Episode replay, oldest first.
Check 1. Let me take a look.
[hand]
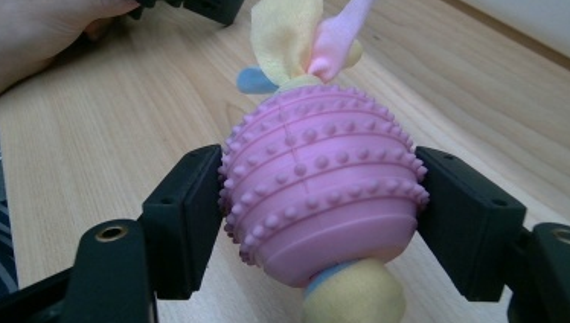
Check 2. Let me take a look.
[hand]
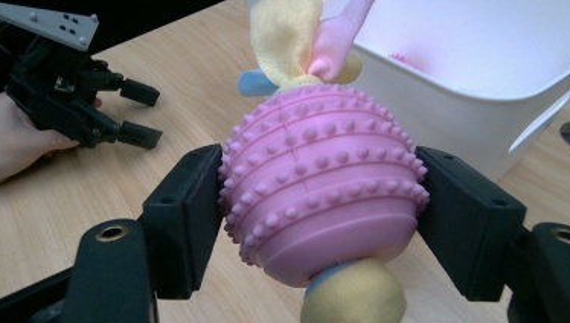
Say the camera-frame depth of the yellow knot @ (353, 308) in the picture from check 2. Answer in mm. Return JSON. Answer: {"value_mm": 73}
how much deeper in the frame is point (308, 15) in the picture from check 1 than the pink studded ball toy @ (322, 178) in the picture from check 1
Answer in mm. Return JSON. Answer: {"value_mm": 34}
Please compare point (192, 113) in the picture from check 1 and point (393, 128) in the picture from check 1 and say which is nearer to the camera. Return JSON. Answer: {"value": "point (393, 128) in the picture from check 1"}
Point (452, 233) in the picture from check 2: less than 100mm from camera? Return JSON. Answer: {"value": true}
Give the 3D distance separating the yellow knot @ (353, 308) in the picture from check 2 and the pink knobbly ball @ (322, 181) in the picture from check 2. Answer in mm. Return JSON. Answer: {"value_mm": 29}
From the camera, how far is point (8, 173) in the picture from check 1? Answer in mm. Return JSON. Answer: {"value_mm": 211}
